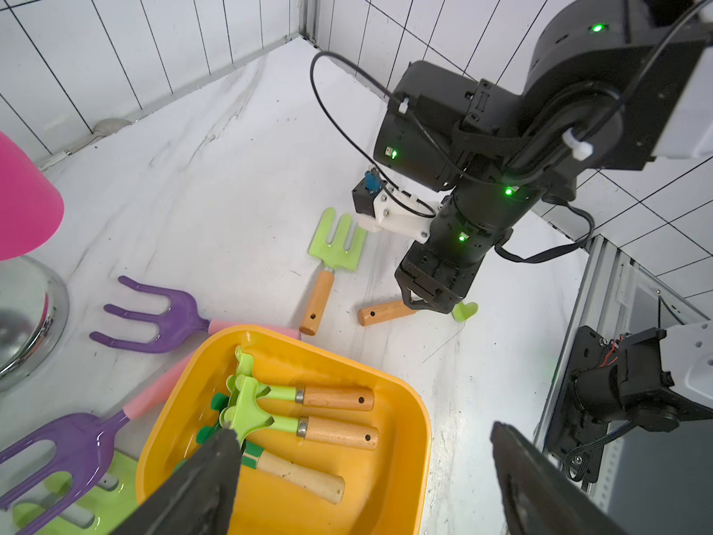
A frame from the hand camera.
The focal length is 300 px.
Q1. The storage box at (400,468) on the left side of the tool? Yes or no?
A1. no

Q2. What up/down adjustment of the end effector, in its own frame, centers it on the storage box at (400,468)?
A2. Go 0.236 m down.

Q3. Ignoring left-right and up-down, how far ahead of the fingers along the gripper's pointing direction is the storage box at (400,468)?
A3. About 0.134 m, forward only.

